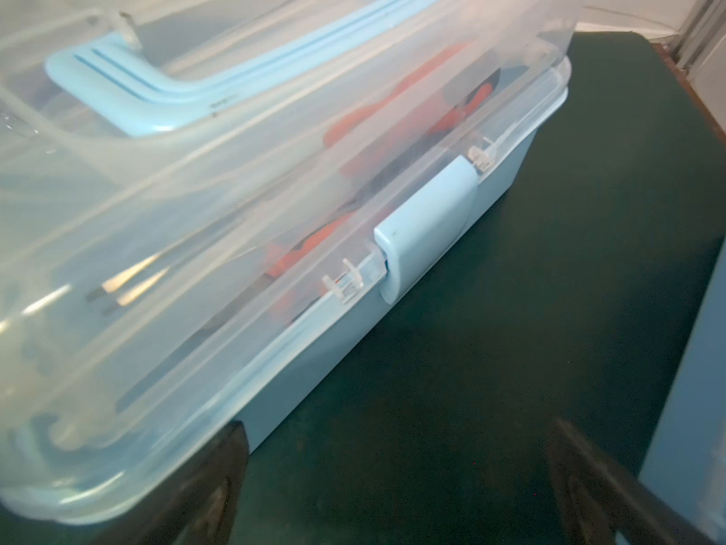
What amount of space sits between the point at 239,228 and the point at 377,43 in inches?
3.02

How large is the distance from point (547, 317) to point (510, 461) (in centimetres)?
8.2

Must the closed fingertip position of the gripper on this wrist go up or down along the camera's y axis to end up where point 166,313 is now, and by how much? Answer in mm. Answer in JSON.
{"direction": "up", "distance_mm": 40}

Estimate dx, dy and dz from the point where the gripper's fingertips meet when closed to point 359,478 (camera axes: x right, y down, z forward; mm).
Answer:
(-9, 41, 51)

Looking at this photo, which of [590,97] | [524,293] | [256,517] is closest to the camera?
[256,517]

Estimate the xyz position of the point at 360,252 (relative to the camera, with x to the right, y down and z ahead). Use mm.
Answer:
(0, -6, 105)

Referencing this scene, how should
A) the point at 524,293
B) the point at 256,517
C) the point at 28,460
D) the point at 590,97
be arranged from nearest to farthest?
the point at 28,460 → the point at 256,517 → the point at 524,293 → the point at 590,97

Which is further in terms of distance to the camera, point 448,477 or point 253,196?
point 448,477

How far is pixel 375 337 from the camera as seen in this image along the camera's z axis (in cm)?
17.9

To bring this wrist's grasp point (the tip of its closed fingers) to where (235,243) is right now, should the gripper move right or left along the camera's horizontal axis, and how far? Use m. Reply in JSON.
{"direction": "left", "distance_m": 0.042}

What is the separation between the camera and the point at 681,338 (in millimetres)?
169

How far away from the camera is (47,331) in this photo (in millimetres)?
76

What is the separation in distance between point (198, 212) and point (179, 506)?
0.07 meters

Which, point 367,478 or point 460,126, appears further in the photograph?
point 367,478

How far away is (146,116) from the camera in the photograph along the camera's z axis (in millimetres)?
81

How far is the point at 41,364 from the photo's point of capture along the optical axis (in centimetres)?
7.8

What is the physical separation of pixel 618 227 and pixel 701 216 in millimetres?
72

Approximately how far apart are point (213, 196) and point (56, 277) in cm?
3.7

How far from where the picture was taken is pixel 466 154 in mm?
119

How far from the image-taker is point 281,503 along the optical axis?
0.469 ft

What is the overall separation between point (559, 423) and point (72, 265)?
13.5 cm

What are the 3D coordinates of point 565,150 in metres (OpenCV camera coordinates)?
(0.177, -0.099, 0.253)

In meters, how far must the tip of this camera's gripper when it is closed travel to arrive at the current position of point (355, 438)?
0.07

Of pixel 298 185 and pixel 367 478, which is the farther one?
pixel 367 478

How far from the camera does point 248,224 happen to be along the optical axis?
88 millimetres

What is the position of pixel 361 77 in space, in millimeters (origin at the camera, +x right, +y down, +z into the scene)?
(0, -61, 102)

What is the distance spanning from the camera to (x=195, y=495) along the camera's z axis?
0.08 metres
